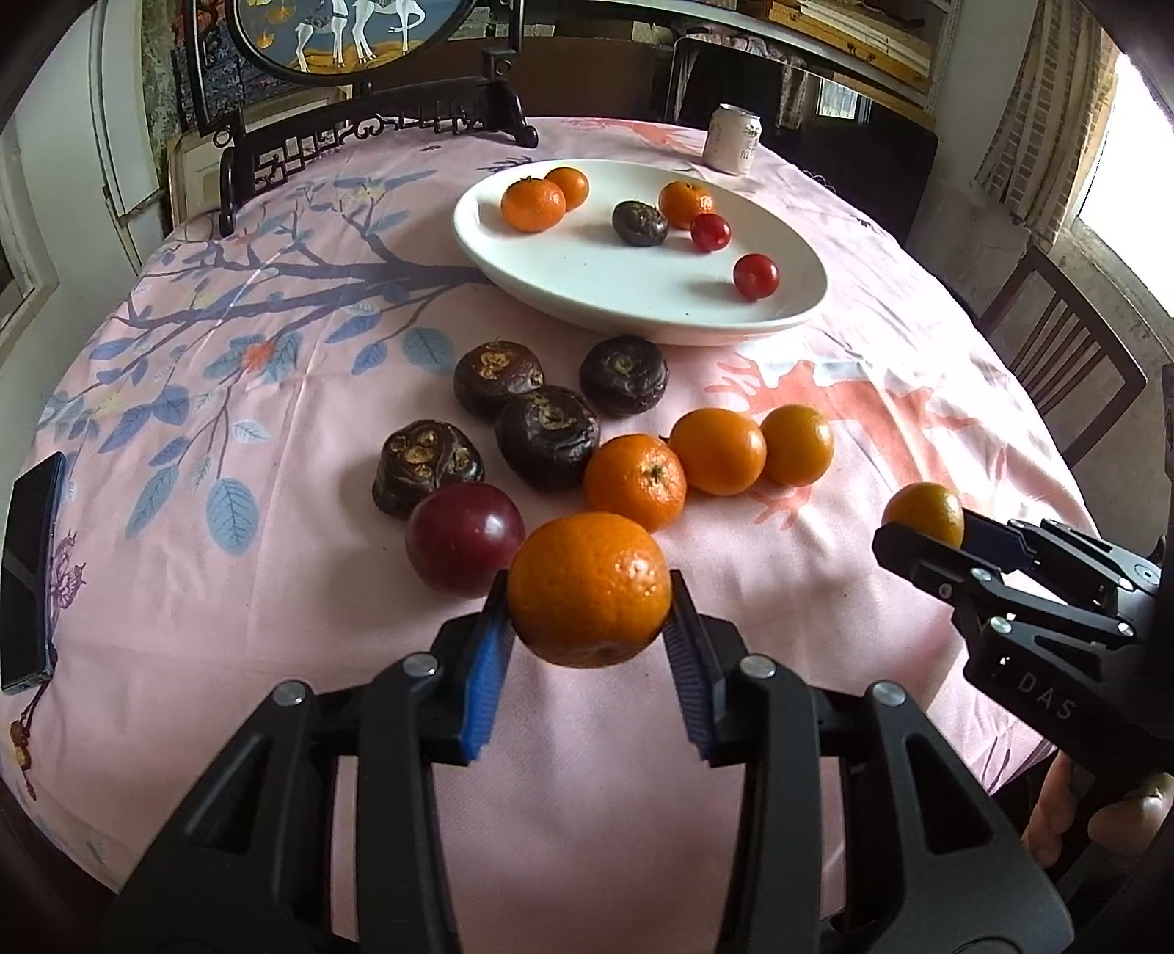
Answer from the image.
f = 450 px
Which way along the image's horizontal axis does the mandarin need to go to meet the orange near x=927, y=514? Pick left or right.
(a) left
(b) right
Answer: b
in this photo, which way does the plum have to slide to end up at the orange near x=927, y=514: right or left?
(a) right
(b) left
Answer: a
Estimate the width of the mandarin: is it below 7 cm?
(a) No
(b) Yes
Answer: b
